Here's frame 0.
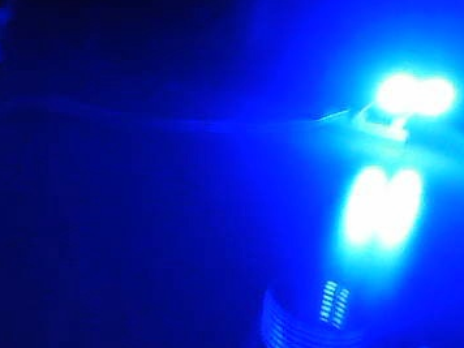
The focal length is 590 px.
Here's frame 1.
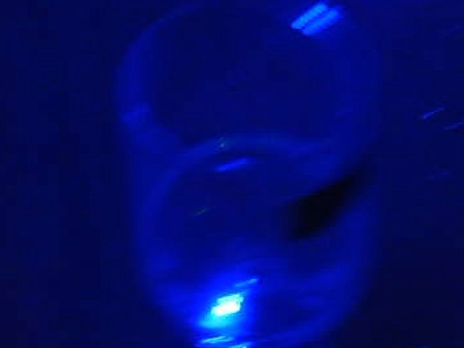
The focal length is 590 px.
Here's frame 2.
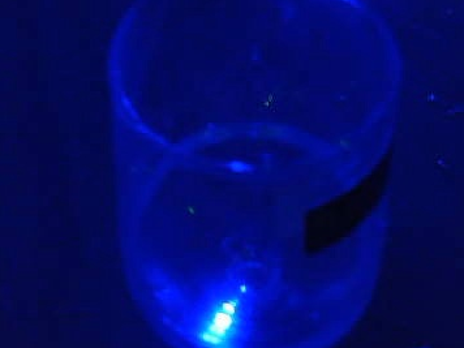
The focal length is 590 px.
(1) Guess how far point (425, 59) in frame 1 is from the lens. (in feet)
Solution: 1.4 ft
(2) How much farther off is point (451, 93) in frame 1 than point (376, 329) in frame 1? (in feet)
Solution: 0.3 ft
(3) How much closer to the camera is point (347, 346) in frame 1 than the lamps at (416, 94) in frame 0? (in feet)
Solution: 5.0 ft
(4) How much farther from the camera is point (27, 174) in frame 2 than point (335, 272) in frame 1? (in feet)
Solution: 0.7 ft
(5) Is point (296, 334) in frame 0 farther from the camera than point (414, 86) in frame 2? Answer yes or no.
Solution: no
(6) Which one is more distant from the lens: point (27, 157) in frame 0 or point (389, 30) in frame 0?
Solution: point (389, 30) in frame 0
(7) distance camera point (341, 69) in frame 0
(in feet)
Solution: 7.1 ft
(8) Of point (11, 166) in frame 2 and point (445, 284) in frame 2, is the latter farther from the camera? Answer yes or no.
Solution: no
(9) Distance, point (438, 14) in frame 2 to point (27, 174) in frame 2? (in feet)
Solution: 1.0 ft
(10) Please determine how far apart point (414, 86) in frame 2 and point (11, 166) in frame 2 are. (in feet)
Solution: 0.9 ft
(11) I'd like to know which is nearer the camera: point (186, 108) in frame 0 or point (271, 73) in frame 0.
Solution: point (186, 108) in frame 0
